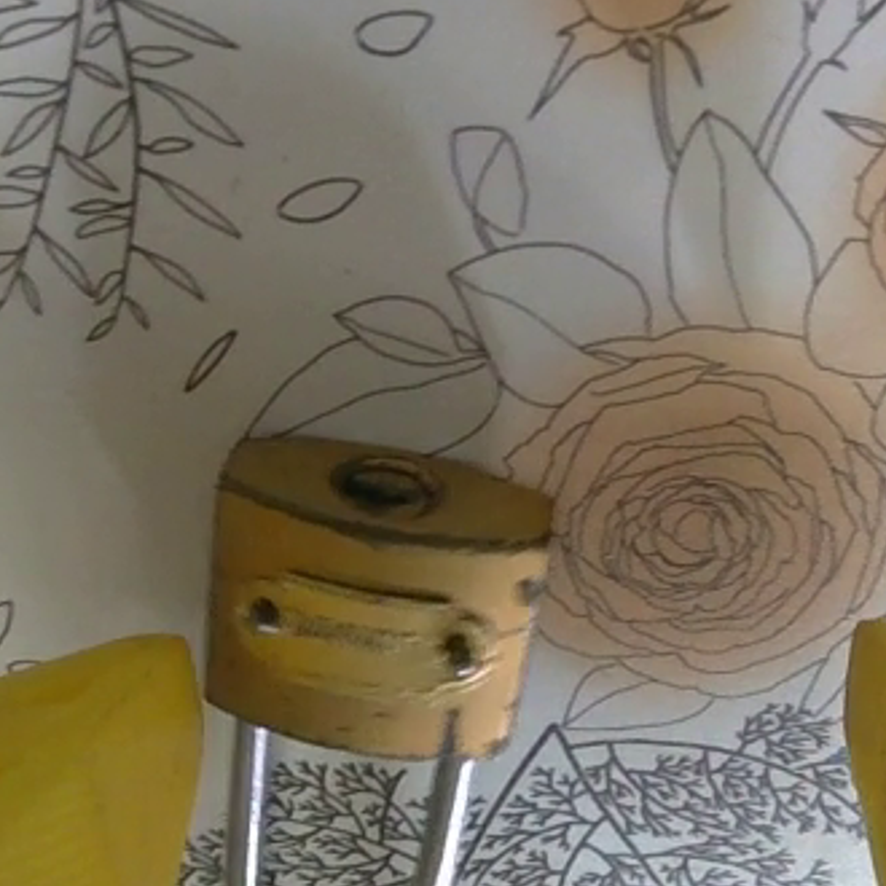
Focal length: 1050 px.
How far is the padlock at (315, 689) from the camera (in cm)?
9.7
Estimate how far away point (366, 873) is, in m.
0.121
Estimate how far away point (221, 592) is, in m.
0.093
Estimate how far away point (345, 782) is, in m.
0.116
